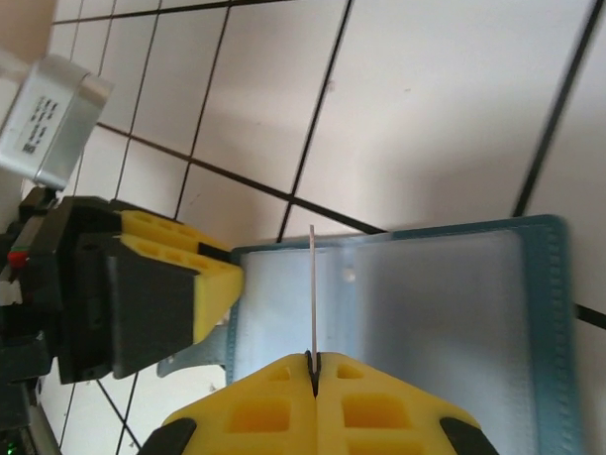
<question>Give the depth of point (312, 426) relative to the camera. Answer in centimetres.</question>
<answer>6.1 cm.</answer>
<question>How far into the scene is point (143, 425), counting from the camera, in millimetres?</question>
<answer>269 mm.</answer>
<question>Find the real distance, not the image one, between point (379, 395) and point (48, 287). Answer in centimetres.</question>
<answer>12.7 cm.</answer>
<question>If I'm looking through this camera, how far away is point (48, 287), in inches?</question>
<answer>5.5 in.</answer>
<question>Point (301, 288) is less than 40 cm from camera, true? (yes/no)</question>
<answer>Yes.</answer>
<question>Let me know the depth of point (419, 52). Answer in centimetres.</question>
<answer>15.4 cm.</answer>
